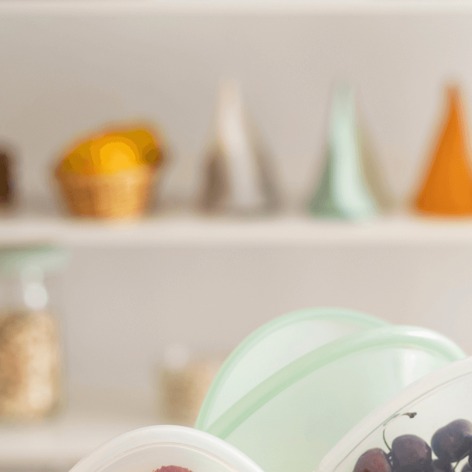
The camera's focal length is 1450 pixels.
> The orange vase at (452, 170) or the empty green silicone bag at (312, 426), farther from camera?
Between the orange vase at (452, 170) and the empty green silicone bag at (312, 426), the greater distance from the camera belongs to the orange vase.
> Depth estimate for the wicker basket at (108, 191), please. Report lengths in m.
The wicker basket at (108, 191) appears at a camera distance of 1.614 m.
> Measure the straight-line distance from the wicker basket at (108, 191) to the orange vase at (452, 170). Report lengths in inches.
From the wicker basket at (108, 191) to the orange vase at (452, 170) it is 15.4 in.
